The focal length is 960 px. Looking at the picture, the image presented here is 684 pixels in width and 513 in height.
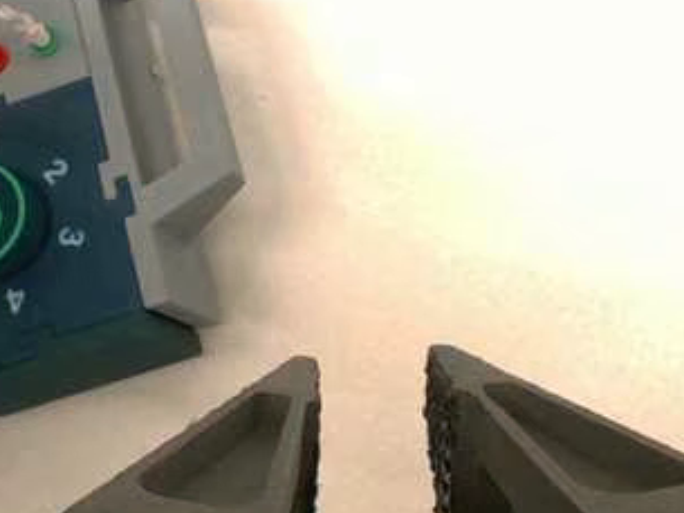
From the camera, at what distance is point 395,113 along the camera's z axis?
45.2 cm

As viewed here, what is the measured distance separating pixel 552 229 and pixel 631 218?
35 millimetres

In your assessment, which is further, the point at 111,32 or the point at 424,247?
the point at 424,247

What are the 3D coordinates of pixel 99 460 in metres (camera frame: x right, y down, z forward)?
(-0.112, 0.094, 0.441)

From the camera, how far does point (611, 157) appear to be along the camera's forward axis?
43.3cm

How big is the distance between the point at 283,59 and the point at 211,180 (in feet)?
0.385

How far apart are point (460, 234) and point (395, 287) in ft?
0.126

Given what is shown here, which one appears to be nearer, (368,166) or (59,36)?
(59,36)

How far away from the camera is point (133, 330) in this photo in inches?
14.60

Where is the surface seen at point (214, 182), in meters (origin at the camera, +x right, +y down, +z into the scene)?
(-0.050, -0.029, 0.372)

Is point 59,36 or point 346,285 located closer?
point 59,36

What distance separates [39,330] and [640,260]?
0.255m

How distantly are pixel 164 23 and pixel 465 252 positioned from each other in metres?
0.166

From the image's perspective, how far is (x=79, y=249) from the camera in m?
0.373

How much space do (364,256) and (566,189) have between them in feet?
0.316

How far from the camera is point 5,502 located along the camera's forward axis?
17.48 inches

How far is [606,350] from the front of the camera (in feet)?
1.371

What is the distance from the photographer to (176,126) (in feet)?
1.368

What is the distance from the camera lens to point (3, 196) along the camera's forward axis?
1.193 feet

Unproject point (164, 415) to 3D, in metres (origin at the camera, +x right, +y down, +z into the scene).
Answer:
(-0.082, 0.073, 0.441)

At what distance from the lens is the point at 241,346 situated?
1.449ft
